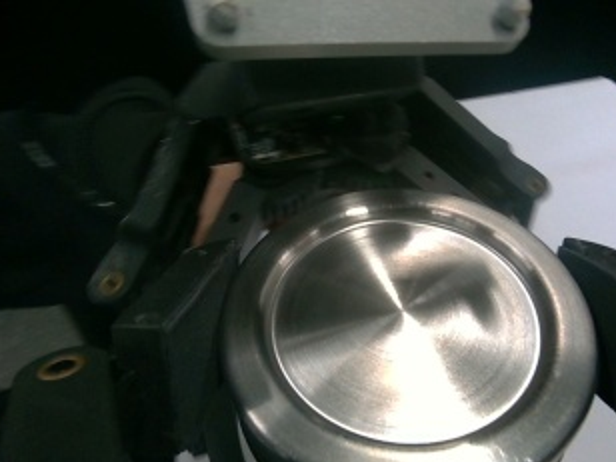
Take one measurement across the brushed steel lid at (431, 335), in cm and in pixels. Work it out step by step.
True span ≈ 6.4 cm
Endpoints: (225, 335), (593, 335)
Span in the image = 593 − 225 = 368 px
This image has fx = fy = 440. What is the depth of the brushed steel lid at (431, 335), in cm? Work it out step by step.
Depth = focal length × true span / span in the image = 440 × 6.4 / 368 = 7.7 cm
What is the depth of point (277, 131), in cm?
12.3
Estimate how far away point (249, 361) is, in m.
0.073
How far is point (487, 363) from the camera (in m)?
0.073
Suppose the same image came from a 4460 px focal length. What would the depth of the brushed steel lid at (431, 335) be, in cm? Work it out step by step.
Depth = focal length × true span / span in the image = 4460 × 6.4 / 368 = 77.6 cm
